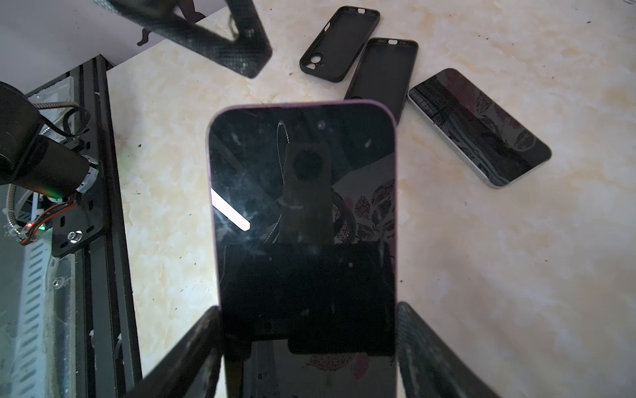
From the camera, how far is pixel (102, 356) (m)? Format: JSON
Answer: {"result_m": 0.22}
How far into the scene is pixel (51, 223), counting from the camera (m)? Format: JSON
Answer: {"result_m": 0.29}
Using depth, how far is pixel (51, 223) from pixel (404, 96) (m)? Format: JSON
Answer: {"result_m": 0.49}
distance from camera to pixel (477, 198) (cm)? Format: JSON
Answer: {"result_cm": 22}
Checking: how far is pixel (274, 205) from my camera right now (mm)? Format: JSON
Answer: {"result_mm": 83}
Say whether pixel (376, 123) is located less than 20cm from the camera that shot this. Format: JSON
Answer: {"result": true}
